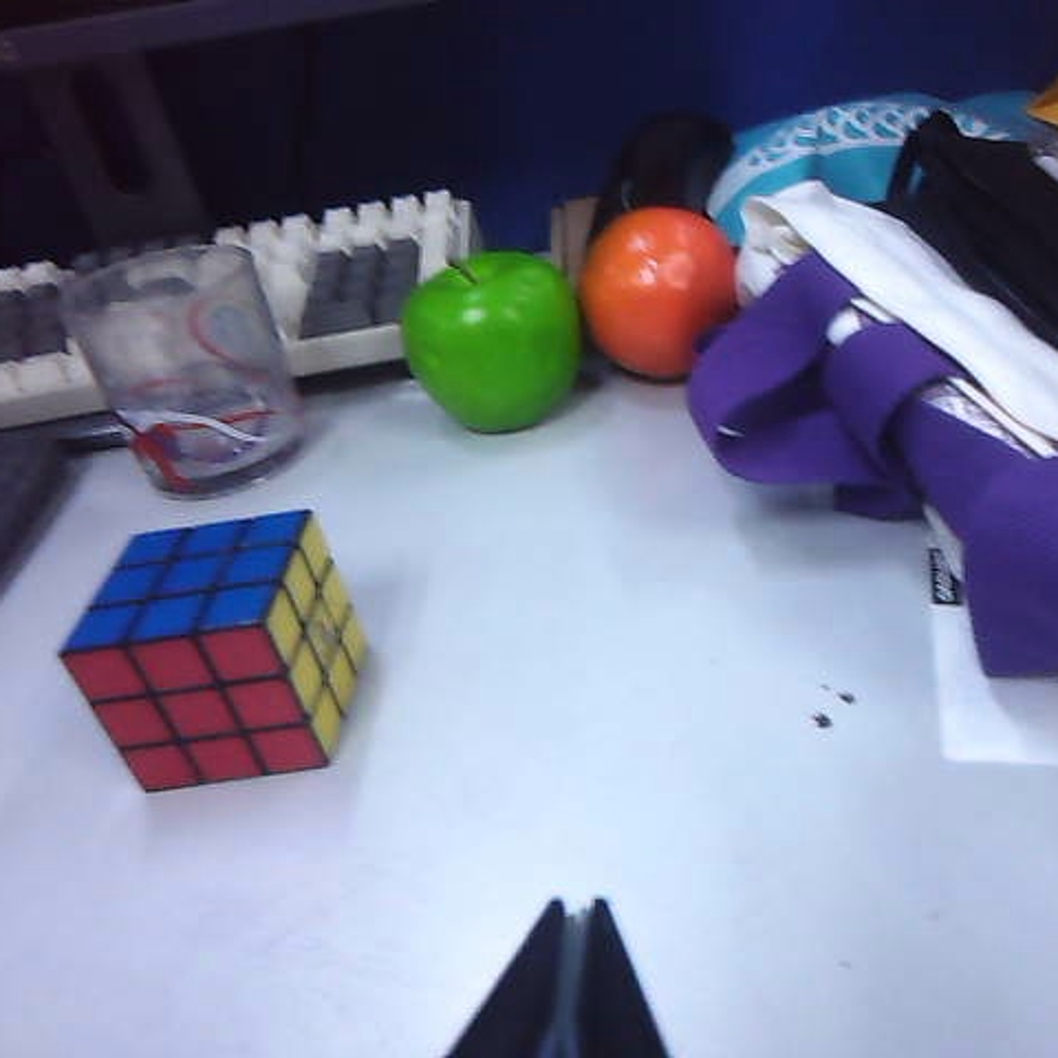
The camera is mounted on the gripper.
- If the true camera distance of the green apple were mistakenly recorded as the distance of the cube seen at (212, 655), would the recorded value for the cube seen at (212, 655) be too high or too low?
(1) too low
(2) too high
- (2) too high
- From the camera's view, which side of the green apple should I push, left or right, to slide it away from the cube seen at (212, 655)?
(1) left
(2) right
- (1) left
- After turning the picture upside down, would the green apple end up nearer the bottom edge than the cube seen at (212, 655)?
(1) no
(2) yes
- (2) yes
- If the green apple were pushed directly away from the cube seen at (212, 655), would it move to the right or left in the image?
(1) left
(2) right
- (2) right
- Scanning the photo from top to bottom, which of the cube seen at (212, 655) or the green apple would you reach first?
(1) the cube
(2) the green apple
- (2) the green apple
